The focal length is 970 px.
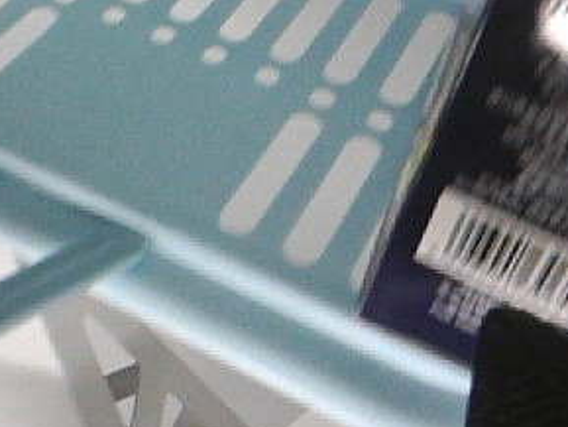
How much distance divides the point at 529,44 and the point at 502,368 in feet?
0.175

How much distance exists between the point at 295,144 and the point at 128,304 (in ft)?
0.213

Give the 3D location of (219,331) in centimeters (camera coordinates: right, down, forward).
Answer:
(-1.3, 2.4, 19.7)

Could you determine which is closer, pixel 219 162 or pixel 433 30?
pixel 219 162

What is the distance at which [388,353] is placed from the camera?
0.190 m

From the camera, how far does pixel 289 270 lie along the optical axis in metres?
0.202

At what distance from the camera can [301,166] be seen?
23.5 centimetres

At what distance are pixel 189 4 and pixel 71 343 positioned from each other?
0.212m

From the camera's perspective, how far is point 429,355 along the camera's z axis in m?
0.180

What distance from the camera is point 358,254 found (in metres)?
0.208

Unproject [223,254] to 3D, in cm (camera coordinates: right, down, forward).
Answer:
(-1.3, 0.9, 20.1)

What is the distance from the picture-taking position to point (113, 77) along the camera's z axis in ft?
0.827

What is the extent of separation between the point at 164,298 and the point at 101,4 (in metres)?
0.117

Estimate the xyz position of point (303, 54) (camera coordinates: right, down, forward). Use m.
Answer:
(0.006, -0.046, 0.280)

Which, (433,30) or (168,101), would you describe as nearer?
(168,101)

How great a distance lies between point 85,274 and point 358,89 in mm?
107

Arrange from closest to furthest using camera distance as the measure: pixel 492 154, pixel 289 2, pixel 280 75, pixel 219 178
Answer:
pixel 492 154, pixel 219 178, pixel 280 75, pixel 289 2

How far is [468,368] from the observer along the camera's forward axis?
17.5cm

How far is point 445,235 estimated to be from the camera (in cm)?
16.4

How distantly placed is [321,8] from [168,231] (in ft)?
0.398

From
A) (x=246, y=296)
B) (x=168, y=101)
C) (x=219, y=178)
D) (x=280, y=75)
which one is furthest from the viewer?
(x=280, y=75)

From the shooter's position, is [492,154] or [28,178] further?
[28,178]

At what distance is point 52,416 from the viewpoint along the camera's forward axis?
17.85 inches
